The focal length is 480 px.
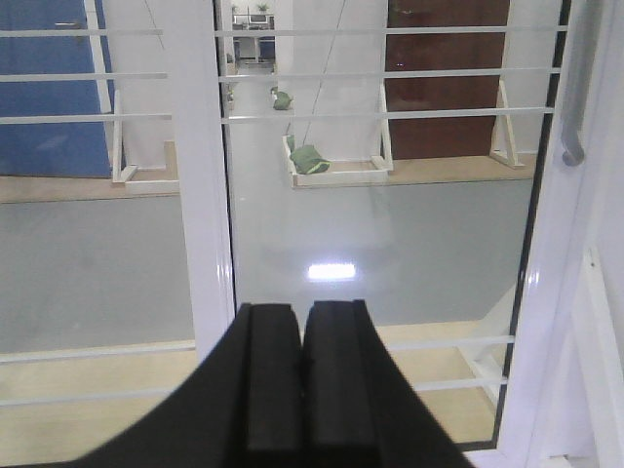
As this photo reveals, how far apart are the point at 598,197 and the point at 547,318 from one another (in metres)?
0.257

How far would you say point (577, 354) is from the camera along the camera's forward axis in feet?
3.158

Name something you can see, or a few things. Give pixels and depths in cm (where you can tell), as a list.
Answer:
- glass (379, 224)
- handle (578, 88): 82.1 cm

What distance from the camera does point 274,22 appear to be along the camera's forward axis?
29.85 inches

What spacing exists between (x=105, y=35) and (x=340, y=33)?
374 mm

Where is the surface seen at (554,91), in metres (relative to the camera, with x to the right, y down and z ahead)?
(0.435, -0.211, 0.832)

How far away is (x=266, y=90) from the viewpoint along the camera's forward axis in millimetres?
819

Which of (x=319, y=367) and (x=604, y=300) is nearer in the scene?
(x=319, y=367)

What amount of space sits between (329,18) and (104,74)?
0.374m

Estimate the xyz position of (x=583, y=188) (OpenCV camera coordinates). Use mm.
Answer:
(512, -48, 880)

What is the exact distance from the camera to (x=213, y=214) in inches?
33.38

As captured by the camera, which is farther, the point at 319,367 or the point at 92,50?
the point at 92,50

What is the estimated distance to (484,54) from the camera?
0.826 metres

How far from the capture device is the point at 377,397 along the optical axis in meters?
0.079

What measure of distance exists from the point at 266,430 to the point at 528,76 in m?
0.901

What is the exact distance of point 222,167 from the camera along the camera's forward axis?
2.714 ft

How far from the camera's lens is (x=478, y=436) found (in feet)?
3.652
